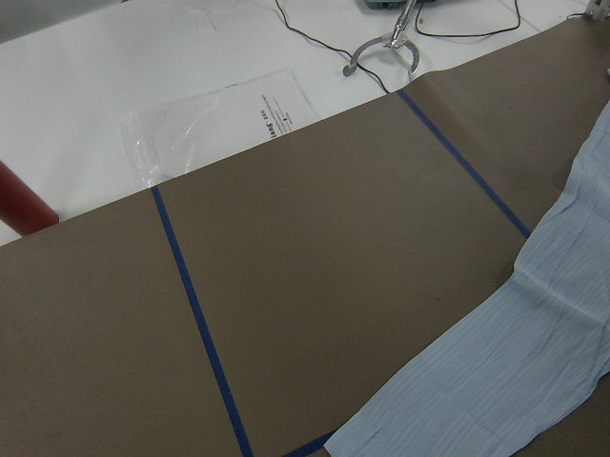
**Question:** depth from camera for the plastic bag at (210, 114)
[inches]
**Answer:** 31.5

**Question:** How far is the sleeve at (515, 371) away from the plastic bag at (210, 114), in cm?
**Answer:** 62.9

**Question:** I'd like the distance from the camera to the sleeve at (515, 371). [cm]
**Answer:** 46.2

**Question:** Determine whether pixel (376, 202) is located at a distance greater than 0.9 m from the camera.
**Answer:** no

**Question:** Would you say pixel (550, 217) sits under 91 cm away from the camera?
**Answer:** yes

